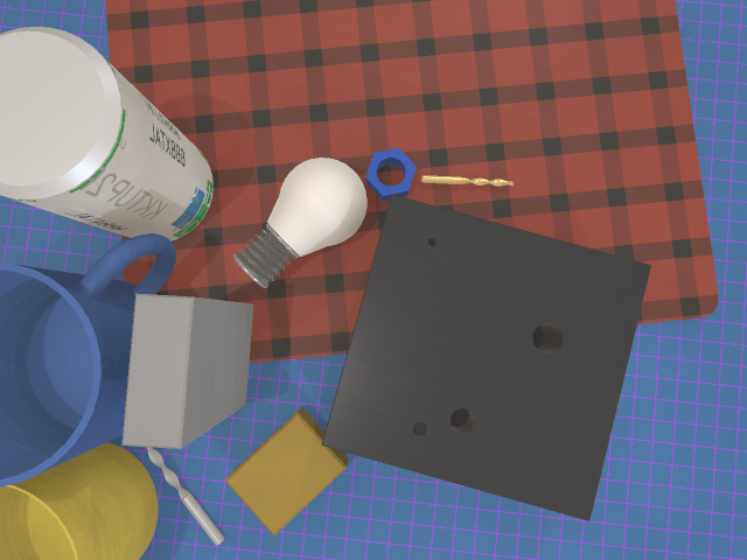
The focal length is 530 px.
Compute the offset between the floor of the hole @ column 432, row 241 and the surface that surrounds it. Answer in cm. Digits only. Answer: 0.5
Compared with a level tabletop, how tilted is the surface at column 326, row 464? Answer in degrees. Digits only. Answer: 0
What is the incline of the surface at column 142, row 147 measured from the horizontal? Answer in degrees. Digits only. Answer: 90
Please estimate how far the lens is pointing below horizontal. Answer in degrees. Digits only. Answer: 86
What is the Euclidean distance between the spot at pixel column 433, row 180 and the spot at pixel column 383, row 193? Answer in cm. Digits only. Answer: 3.3
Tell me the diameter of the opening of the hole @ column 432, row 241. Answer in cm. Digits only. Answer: 0.4
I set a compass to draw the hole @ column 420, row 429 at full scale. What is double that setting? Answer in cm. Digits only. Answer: 0.7
